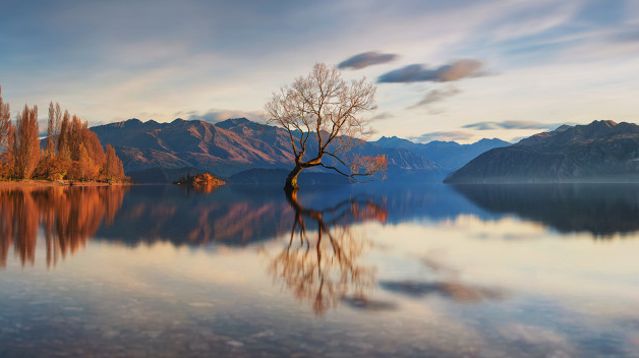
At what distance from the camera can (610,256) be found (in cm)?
1406

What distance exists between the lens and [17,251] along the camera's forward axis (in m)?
13.4

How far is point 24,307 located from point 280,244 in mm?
8831

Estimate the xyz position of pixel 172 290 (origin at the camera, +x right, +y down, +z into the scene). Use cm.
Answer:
(-296, 225, 926)

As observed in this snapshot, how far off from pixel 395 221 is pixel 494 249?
10120 mm

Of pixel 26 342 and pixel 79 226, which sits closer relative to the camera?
pixel 26 342

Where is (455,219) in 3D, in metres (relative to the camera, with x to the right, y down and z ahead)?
(8.19, 2.43, 27.59)

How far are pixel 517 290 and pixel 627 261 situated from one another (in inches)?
235

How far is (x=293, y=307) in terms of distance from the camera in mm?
7891

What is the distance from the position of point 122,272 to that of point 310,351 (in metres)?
6.80

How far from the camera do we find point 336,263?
39.7 ft

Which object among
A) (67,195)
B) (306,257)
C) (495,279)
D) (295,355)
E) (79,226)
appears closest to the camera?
(295,355)

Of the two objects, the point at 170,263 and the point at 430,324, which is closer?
the point at 430,324

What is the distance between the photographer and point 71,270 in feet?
36.4

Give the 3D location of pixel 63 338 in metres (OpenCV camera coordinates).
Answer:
(-3.60, 2.24, 6.46)

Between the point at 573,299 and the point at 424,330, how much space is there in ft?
12.4

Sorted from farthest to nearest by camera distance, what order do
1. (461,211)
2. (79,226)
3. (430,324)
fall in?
(461,211) → (79,226) → (430,324)

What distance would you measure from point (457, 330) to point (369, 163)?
5582cm

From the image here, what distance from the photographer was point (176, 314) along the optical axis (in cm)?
758

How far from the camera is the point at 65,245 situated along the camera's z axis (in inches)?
583

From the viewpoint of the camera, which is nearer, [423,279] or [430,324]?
[430,324]

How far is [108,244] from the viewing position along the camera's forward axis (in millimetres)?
15323

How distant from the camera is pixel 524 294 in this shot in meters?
9.20
